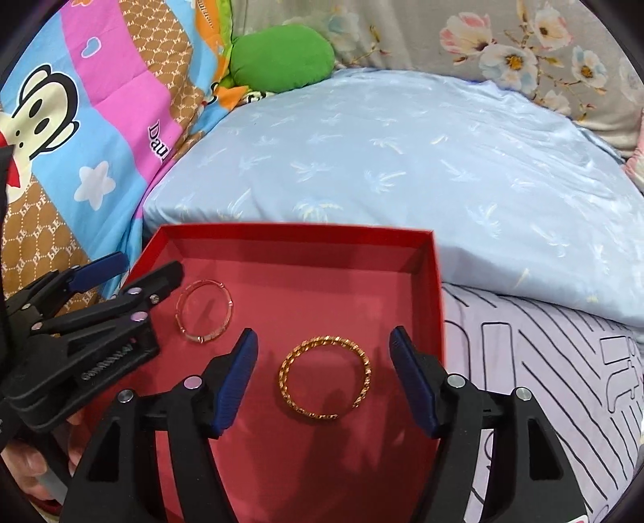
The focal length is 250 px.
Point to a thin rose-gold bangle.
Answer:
(183, 328)

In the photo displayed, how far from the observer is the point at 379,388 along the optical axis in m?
0.144

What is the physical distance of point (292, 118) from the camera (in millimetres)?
383

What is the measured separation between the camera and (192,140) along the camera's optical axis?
1.223ft

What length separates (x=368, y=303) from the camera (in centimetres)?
18.5

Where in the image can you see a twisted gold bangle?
[283, 382]

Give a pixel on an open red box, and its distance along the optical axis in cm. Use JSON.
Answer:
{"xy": [436, 306], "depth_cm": 13.3}

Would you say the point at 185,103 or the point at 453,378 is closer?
the point at 453,378

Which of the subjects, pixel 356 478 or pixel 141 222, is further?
pixel 141 222

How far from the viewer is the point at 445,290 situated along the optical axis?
0.597 ft

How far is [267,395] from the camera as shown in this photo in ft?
0.492

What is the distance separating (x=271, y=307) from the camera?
193mm

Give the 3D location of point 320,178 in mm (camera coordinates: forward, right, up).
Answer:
(238, -3, 92)

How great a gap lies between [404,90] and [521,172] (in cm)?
41.9

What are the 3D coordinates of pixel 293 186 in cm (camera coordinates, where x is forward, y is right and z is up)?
(23.2, -2.9, 8.2)

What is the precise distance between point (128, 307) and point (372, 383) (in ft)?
0.482

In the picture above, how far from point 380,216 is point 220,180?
7.62 inches

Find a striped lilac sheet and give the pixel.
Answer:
(543, 362)

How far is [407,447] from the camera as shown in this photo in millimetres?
117

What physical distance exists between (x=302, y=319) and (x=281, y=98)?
1.917ft

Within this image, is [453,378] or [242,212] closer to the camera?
[453,378]
